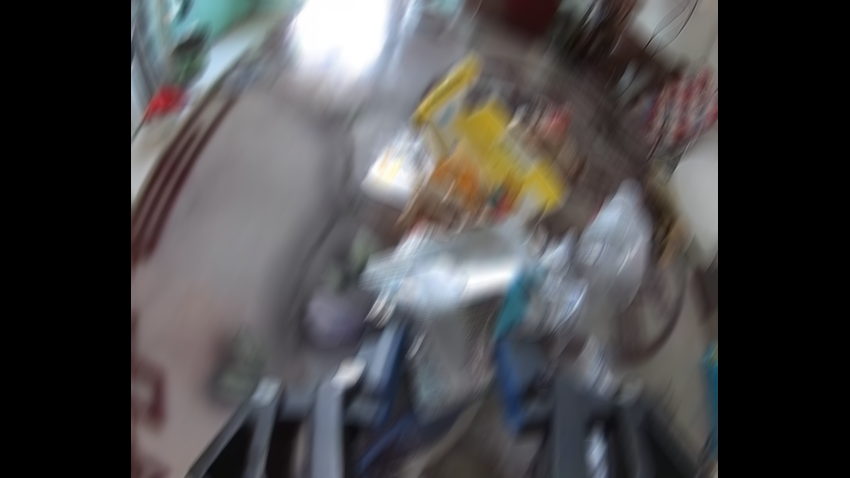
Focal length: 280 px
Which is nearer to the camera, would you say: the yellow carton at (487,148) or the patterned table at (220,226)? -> Pretty sure it's the patterned table.
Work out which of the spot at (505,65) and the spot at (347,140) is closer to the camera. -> The spot at (347,140) is nearer the lens.
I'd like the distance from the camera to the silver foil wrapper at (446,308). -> Roughly 10.0 centimetres.
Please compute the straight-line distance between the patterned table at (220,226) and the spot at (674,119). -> The distance is about 82.7 centimetres.
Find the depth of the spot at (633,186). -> It's about 32.3 centimetres away.
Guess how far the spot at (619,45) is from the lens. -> Approximately 60.3 centimetres.
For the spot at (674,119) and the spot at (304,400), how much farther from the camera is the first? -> 36.0 centimetres farther.
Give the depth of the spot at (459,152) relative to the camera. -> Its depth is about 18.7 centimetres.
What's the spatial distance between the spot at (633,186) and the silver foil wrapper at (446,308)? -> Around 38.2 centimetres, point to point.
